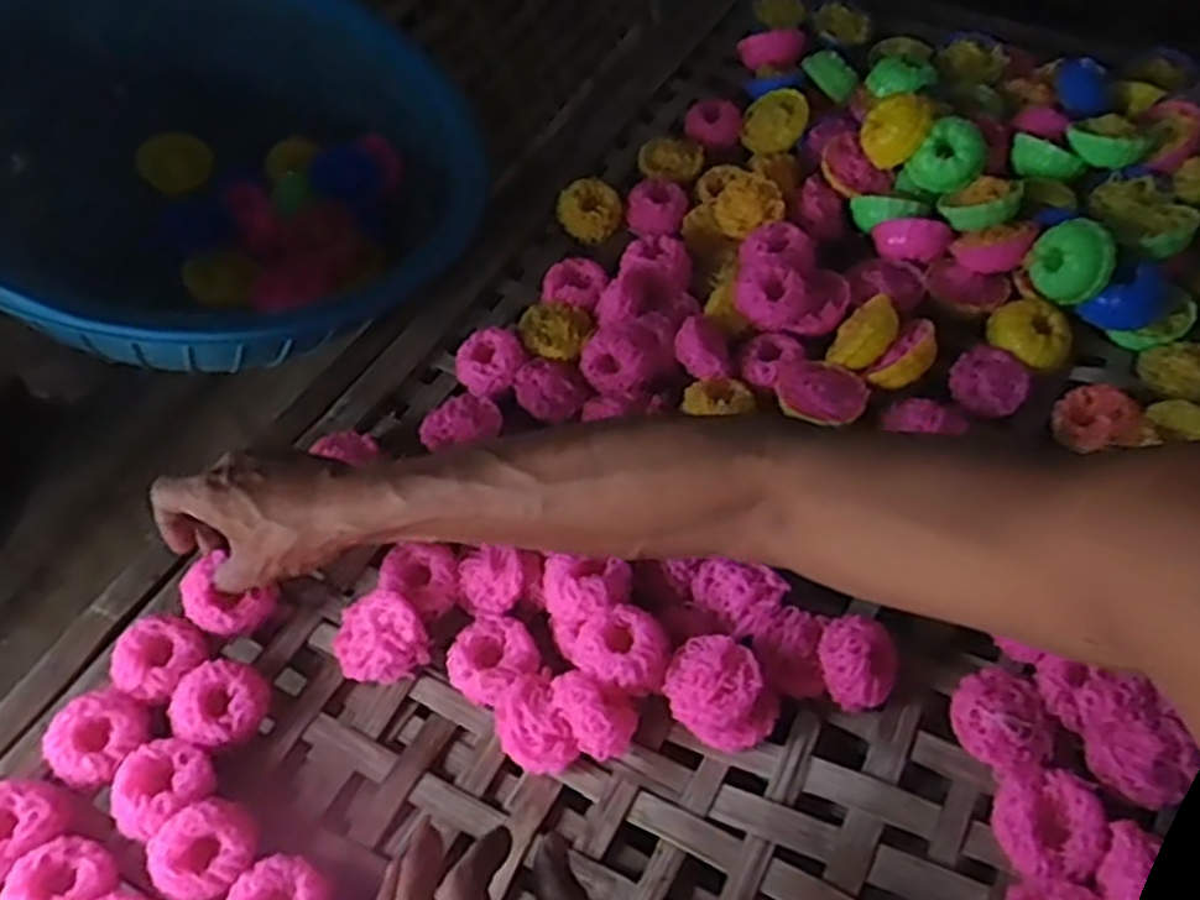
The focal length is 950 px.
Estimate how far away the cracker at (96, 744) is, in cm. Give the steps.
Endpoints: (131, 697), (57, 777)
Physical size ~ 6.4 cm
Size in pixels = sqrt((131 - 57)**2 + (777 - 697)**2) = 109 px
Depth = focal length * physical size / size in pixels = 950 * 6.4 / 109 = 55.8 cm
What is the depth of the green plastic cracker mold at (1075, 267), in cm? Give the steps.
Endpoints: (1023, 263), (1116, 263)
Physical size ~ 6.5 cm
Size in pixels = 1116 - 1023 = 93 px
Depth = focal length * physical size / size in pixels = 950 * 6.5 / 93 = 66.4 cm
